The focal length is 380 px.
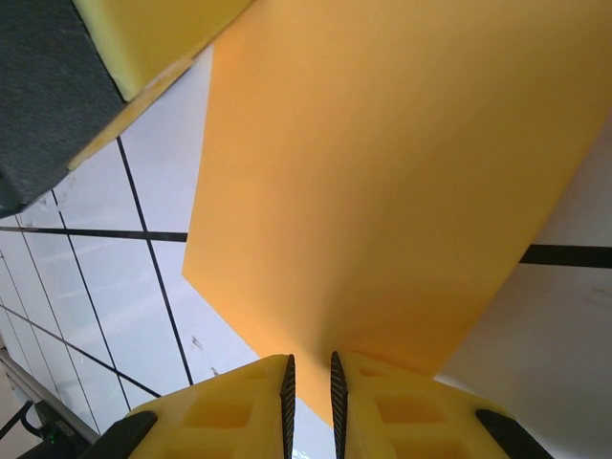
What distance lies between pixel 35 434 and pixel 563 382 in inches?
22.81

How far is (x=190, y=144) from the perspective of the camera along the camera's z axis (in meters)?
0.13

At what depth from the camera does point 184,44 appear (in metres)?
0.07

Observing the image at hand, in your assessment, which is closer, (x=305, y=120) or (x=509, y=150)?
(x=509, y=150)

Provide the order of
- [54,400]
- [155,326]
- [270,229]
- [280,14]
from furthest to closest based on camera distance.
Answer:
[54,400], [155,326], [270,229], [280,14]

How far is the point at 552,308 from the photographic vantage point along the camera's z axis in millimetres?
73

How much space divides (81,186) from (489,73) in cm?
19.6

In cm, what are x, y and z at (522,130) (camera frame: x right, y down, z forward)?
(3.9, -1.8, 6.7)

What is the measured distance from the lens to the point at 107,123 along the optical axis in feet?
0.24

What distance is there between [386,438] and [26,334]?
0.49 meters

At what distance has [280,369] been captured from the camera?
0.08 m

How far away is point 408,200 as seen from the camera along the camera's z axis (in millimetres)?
83

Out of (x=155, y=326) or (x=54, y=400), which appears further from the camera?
(x=54, y=400)

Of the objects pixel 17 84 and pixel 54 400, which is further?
pixel 54 400

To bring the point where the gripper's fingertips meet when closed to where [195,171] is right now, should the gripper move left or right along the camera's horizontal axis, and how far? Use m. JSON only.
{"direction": "left", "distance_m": 0.040}

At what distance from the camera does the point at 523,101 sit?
6.6cm

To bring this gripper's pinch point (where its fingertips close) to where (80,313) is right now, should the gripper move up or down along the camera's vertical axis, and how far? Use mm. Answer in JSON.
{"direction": "down", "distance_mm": 22}

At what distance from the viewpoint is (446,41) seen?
0.230 feet

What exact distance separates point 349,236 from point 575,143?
4.9 centimetres

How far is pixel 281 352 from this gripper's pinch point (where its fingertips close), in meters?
0.03

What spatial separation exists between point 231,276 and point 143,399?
158mm

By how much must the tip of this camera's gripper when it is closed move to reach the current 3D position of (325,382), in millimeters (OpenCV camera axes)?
(4, 10, 20)

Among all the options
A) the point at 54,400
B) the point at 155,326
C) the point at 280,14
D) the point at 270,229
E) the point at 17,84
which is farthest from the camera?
the point at 54,400

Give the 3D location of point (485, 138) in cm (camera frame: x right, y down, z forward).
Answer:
(3.4, -1.8, 7.1)

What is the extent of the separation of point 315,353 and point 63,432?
0.45m

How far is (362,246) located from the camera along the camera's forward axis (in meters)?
0.09

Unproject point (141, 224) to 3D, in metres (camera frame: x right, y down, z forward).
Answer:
(-0.073, -0.004, 0.166)
